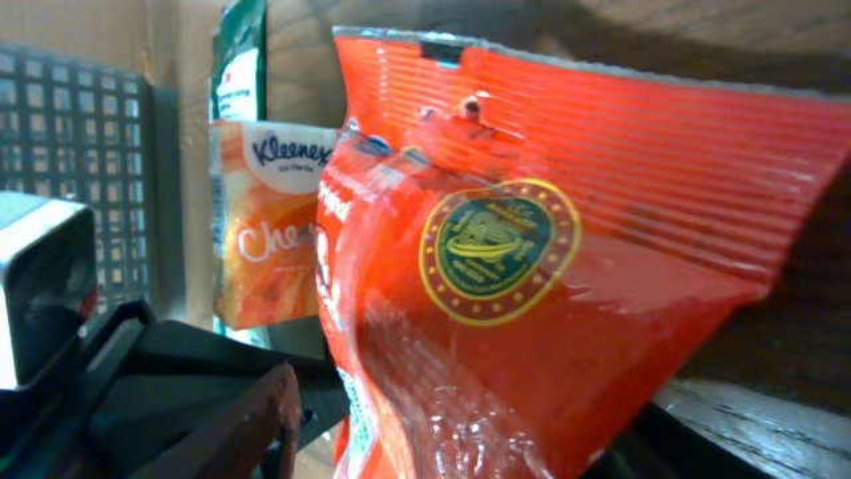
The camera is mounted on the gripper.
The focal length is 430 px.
Measured along the approach axis, the fingertips are short of the packet at (x=565, y=200) by 5 mm.
Seen from the wrist camera, the packet at (x=565, y=200) sits off the gripper axis vertically, at 44 mm up.
Horizontally, the packet at (x=565, y=200) is offset from the gripper to the right.
